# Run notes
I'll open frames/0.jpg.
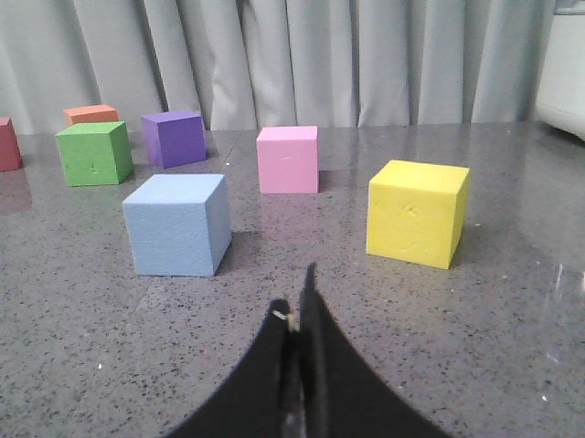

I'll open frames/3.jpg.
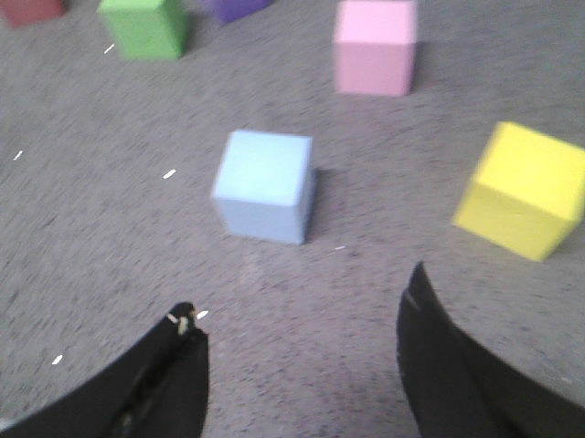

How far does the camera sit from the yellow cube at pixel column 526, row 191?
28.8 cm
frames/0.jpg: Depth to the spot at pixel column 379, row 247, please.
34.5 cm
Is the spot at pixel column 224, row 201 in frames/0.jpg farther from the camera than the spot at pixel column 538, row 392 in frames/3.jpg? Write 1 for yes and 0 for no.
1
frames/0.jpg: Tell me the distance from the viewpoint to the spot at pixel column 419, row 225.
32.3 cm
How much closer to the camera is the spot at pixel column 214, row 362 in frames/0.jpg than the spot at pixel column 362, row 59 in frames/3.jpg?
14.9 cm
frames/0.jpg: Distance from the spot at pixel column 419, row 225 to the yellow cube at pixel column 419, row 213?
1.0 cm
